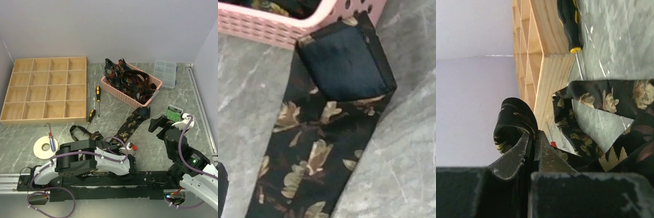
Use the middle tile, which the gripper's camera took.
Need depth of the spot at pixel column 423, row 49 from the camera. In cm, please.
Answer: 34.1 centimeters
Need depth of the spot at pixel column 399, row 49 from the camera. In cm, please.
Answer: 35.2 centimeters
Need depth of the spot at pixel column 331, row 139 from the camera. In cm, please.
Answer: 33.9 centimeters
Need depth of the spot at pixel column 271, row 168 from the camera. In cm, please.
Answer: 35.0 centimeters
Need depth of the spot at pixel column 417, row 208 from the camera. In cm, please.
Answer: 29.6 centimeters
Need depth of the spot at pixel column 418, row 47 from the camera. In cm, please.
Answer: 34.3 centimeters
